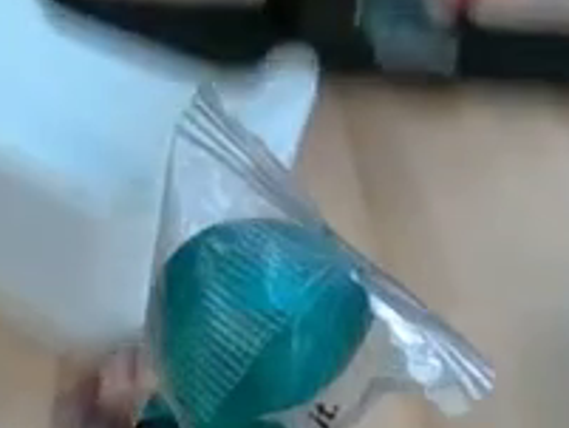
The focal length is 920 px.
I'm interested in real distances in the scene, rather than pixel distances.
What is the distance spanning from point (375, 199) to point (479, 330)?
9.4cm

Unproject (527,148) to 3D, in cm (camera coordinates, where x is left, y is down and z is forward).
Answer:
(-12.9, -3.4, 53.1)

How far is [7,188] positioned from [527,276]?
24.1 centimetres

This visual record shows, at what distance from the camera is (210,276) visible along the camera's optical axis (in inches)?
3.78

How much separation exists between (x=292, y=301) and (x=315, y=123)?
428mm

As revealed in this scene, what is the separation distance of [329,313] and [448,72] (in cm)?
48.9

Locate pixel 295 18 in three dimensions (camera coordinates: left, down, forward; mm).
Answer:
(-4, -109, 544)

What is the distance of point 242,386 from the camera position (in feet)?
0.302

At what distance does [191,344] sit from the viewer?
94 mm

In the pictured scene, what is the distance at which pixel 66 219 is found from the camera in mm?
308

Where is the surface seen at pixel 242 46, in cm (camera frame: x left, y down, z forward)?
(2.6, -9.5, 54.8)

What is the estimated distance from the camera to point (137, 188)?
0.433m

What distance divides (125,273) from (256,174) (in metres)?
0.213

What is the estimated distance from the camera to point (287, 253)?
3.88 inches

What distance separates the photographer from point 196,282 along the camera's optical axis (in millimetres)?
96

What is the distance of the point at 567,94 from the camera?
0.586 m

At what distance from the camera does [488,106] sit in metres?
0.564
